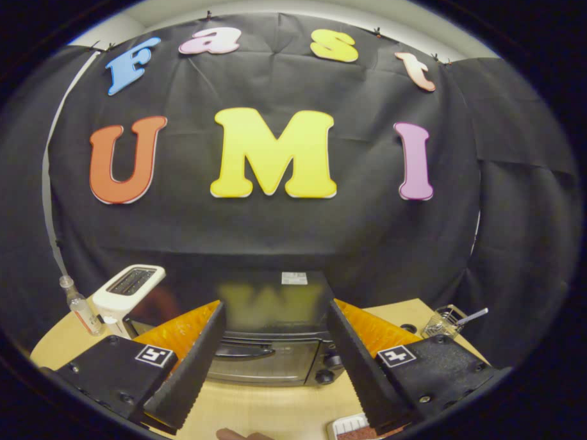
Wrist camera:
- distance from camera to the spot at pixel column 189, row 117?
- 480mm
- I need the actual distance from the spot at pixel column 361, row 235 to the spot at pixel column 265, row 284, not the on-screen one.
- 369mm
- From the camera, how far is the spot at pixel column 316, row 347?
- 212mm
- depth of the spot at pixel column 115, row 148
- 432mm
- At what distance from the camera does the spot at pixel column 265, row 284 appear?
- 353mm
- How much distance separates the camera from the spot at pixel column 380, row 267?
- 634mm
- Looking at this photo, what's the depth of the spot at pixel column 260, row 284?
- 354mm
